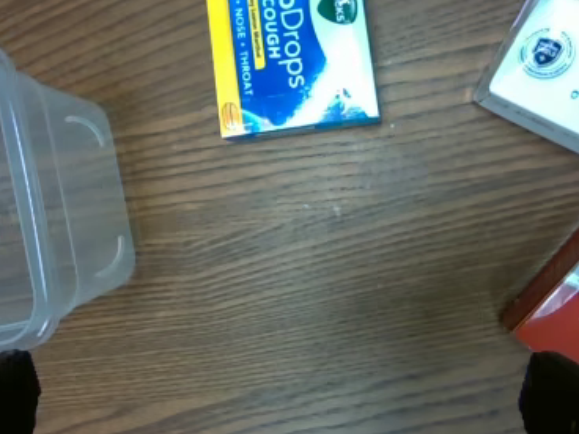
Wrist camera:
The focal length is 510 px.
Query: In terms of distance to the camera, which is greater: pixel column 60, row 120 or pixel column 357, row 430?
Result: pixel column 357, row 430
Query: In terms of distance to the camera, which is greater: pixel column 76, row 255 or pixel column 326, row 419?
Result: pixel column 326, row 419
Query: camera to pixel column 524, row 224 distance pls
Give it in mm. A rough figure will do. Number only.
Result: 261
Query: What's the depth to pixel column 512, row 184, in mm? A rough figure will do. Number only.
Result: 261
